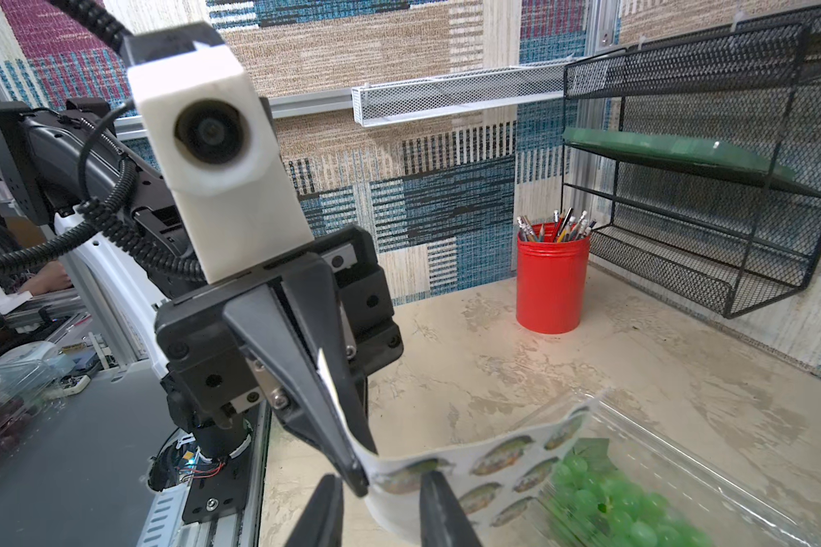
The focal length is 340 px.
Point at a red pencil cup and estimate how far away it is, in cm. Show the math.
Position in the image: (551, 265)
Opposite edges: (552, 333), (553, 243)
Span in the image = sqrt((553 - 552)**2 + (333 - 243)**2) = 90 px
Physical span ~ 15.2 cm
Distance from the camera = focal length * physical span / span in the image = 340 * 15.2 / 90 = 57.4 cm
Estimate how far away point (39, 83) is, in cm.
54.3
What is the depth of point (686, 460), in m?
0.375
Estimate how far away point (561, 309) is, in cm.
57.6
